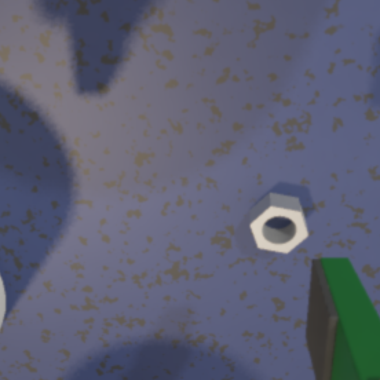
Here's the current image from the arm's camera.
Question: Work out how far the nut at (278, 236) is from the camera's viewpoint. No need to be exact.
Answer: In this image, the depth of the nut at (278, 236) is roughly 18 centimeters.

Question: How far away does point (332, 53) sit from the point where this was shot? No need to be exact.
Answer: From the lens, point (332, 53) is about 16 centimeters away.

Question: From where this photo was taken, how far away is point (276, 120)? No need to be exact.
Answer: The photo places point (276, 120) at a depth of 17 centimeters.

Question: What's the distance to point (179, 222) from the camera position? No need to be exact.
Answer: Point (179, 222) is at a depth of 18 centimeters.

